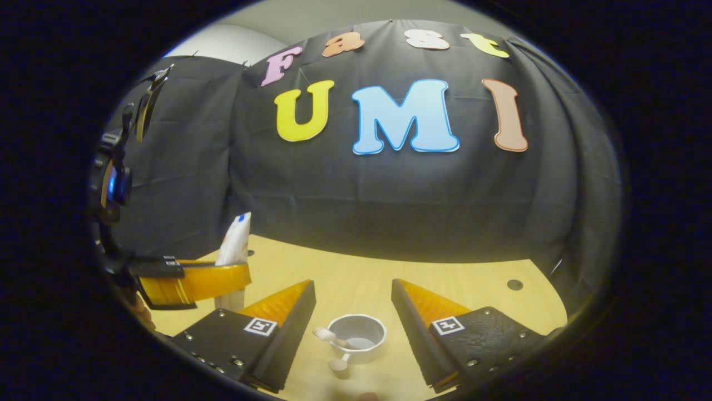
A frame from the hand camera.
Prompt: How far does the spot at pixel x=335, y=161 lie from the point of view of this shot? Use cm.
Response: 63.9 cm

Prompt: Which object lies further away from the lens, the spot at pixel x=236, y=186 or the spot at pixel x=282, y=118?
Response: the spot at pixel x=236, y=186

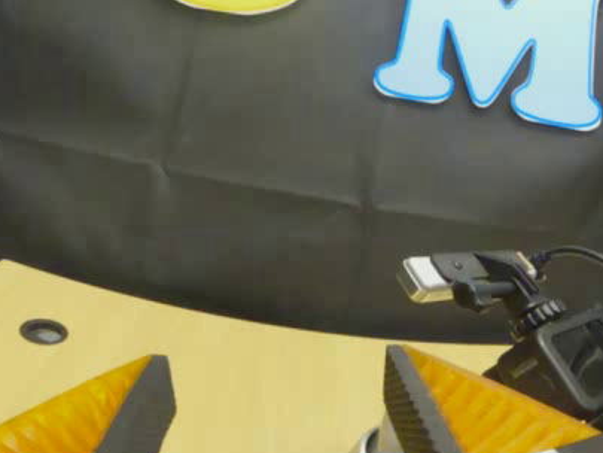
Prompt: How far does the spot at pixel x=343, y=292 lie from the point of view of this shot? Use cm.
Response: 84.0 cm

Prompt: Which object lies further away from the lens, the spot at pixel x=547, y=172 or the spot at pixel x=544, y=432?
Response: the spot at pixel x=547, y=172

